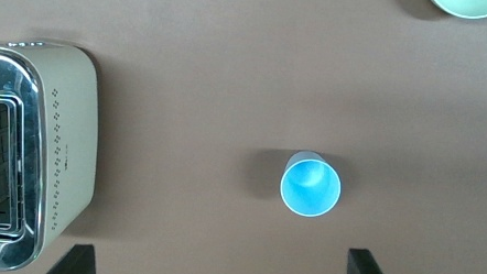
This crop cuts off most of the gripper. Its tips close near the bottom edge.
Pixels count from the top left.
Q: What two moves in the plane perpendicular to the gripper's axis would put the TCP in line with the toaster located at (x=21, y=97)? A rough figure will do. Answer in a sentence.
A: The in-plane displacement from the gripper axis to the toaster located at (x=21, y=97) amounts to 225 mm to the left and 51 mm up.
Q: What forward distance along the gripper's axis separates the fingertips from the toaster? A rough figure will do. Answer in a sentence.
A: Ignoring sideways offset, the toaster is ahead of the fingertips along the tool axis by 279 mm.
